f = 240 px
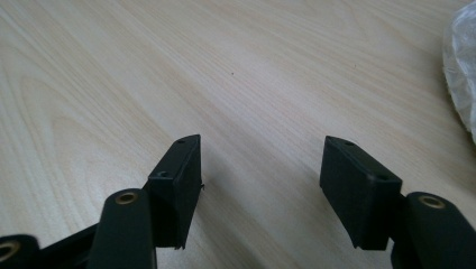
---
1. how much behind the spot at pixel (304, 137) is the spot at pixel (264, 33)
38 mm
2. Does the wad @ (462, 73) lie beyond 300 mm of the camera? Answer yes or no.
No
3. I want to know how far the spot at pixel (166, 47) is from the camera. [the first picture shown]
155 mm
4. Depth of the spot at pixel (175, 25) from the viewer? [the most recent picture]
165 mm
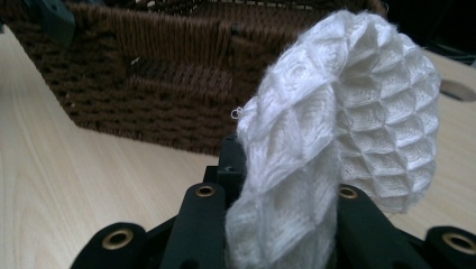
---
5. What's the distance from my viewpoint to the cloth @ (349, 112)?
88 mm
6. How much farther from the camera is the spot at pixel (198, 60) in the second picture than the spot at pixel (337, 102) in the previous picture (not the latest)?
28 mm
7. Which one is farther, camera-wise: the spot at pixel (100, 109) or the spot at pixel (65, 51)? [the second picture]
The spot at pixel (100, 109)
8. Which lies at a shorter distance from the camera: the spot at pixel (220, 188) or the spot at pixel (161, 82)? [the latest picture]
The spot at pixel (220, 188)
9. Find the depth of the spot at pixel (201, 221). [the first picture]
103 mm
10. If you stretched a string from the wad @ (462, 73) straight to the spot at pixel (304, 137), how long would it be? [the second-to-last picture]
73 mm
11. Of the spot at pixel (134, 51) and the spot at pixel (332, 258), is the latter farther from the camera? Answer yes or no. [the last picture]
No
